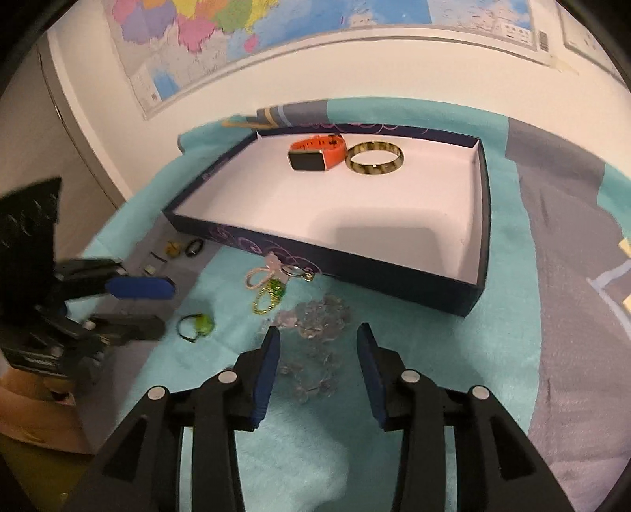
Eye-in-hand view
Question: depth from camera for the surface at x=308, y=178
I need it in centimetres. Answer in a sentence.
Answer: The z-distance from the camera to the surface at x=308, y=178 is 23.6 centimetres.

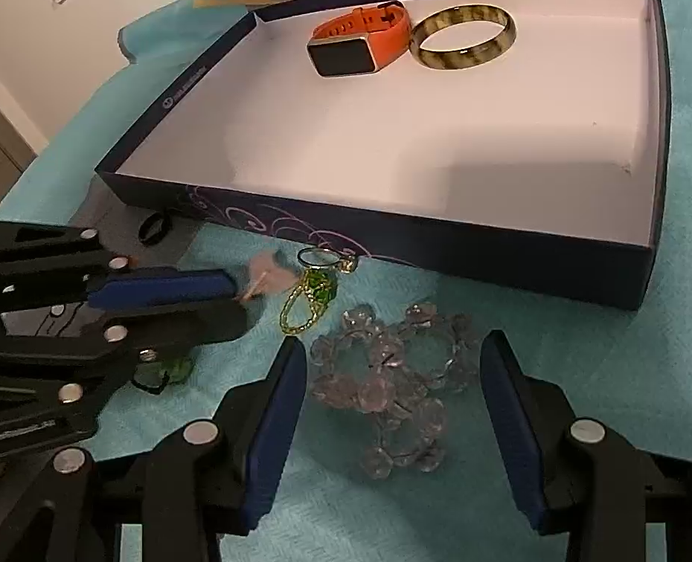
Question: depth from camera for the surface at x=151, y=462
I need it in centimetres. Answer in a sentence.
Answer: The z-distance from the camera to the surface at x=151, y=462 is 7.3 centimetres.

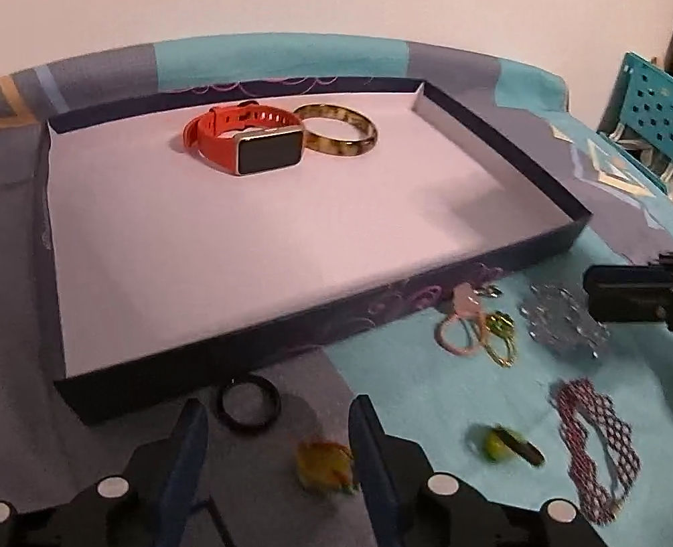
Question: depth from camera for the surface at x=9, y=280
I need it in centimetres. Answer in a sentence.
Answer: The z-distance from the camera to the surface at x=9, y=280 is 14.3 centimetres.

